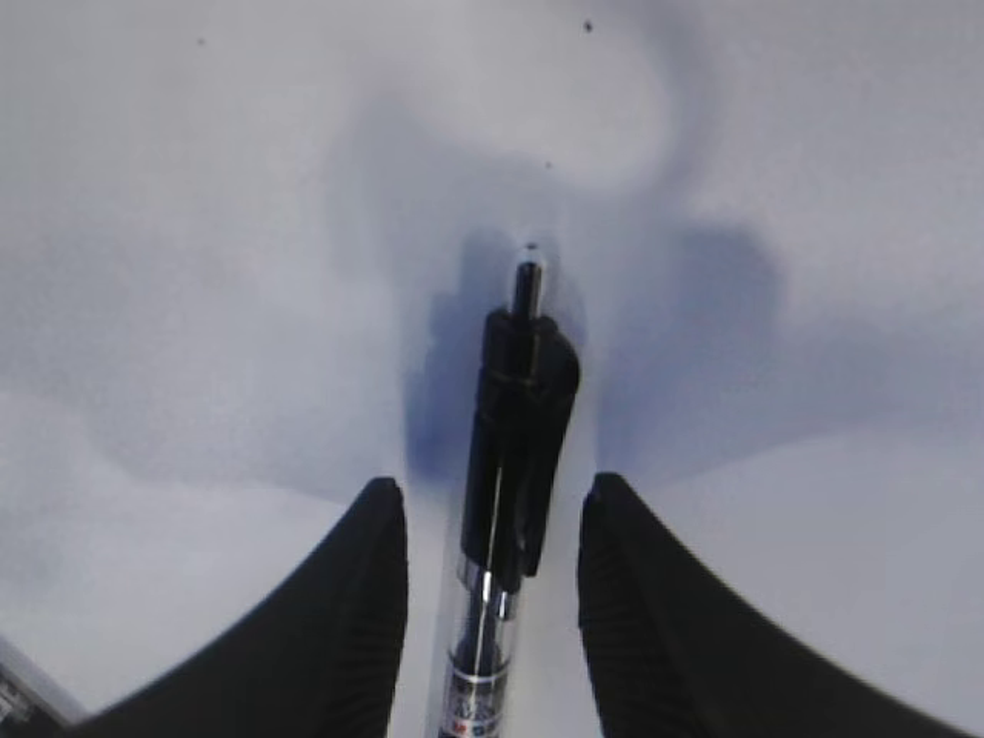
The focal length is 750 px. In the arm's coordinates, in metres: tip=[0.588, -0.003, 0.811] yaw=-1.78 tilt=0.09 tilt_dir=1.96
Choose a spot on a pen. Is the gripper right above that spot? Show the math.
Pen: pixel (531, 369)
Spot straight below the gripper: (488, 487)
Gap right in the picture ≈ 0.006 m
Gap up in the picture ≈ 0.022 m
Picture right, in the arm's axes = (cos(yaw), sin(yaw)) = (cos(-1.78), sin(-1.78)) = (-0.208, -0.978)
Picture up, in the arm's axes = (-sin(yaw), cos(yaw)) = (0.978, -0.208)
Move = gap right * picture right + gap up * picture up = 0.006 * (-0.208, -0.978) + 0.022 * (0.978, -0.208) = (0.020, -0.010) m
New position = tip + move = (0.588, -0.003) + (0.020, -0.010) = (0.608, -0.013) m
Length of the move = sqrt(0.020^2 + (-0.010)^2) = 0.022 m
Lined up (within 0.02 m)? 0.022 >= 0.02, so no
